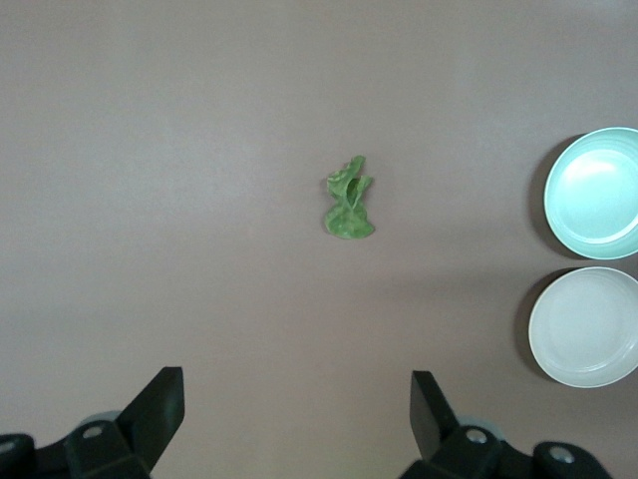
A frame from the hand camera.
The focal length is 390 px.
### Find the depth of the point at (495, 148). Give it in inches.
That's 23.4 in.

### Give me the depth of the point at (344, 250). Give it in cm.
It's roughly 61.8 cm from the lens.

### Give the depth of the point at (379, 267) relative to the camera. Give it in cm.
62.1 cm or so.

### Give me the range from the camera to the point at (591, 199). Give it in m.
The depth is 0.594 m.

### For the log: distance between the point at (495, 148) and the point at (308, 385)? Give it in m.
About 0.486 m.

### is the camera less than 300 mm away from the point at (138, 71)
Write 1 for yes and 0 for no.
0

